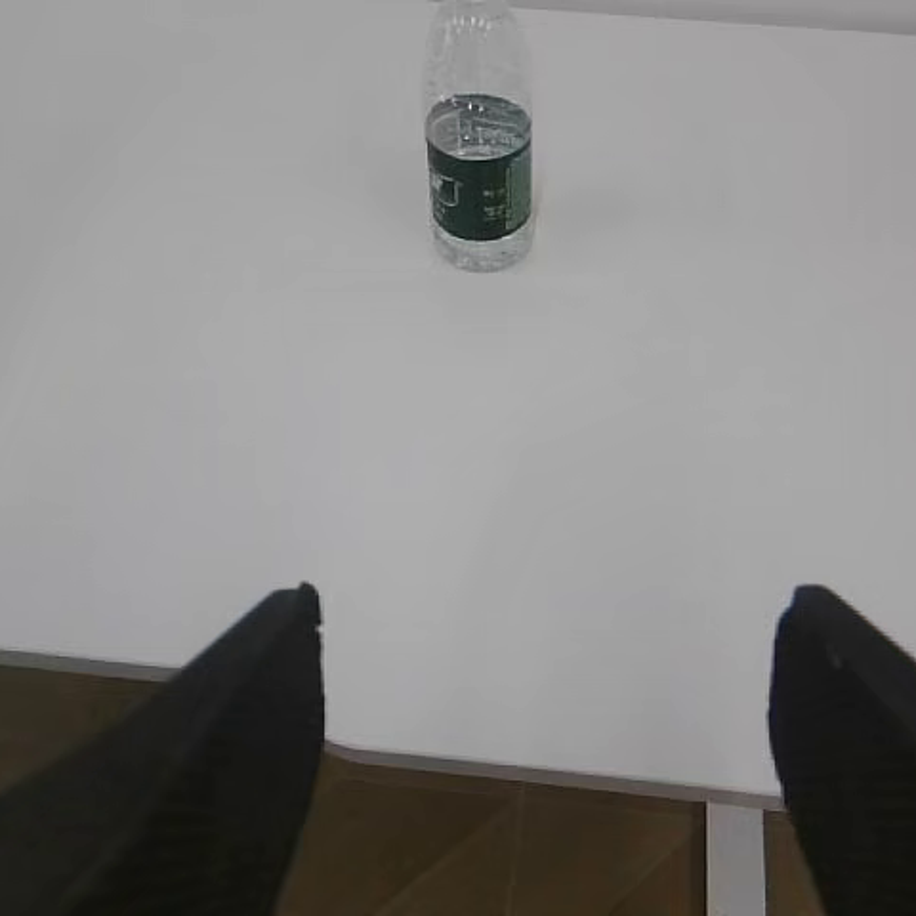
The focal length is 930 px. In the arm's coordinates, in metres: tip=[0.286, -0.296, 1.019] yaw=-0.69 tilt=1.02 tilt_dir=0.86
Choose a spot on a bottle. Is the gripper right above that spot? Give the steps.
Bottle: pixel (478, 67)
Going straight down, the gripper lands at: (509, 904)
Error right in the image ≈ -0.019 m
Error up in the image ≈ 0.359 m
Image right, in the arm's axes = (cos(yaw), sin(yaw)) = (cos(-0.69), sin(-0.69)) = (0.771, -0.637)
Image up, in the arm's axes = (-sin(yaw), cos(yaw)) = (0.637, 0.771)
Move = error right × image right + error up × image up = -0.019 × (0.771, -0.637) + 0.359 × (0.637, 0.771) = (0.214, 0.289) m
New position = tip + move = (0.286, -0.296) + (0.214, 0.289) = (0.500, -0.007) m
Distance to move = √(0.214² + 0.289²) = 0.360 m
Lined up (within 0.02 m)? 0.360 ≥ 0.02, so no
